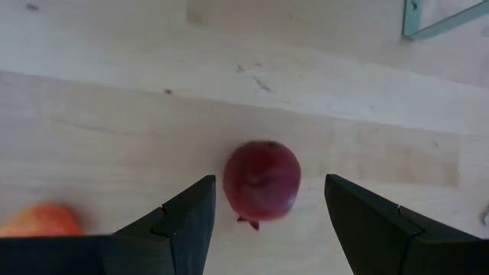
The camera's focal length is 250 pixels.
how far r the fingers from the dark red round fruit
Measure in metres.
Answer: The dark red round fruit is located 0.023 m from the end effector's fingertips.
